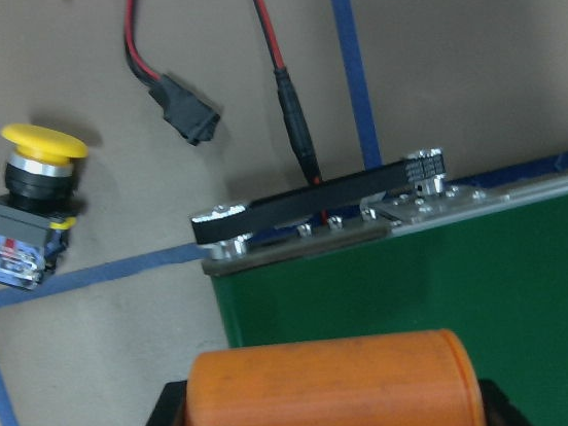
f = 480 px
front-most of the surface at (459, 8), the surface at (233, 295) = The surface at (233, 295).
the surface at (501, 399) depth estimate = 13.1 centimetres.
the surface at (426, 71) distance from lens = 26.4 centimetres.
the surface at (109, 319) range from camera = 27.3 centimetres.
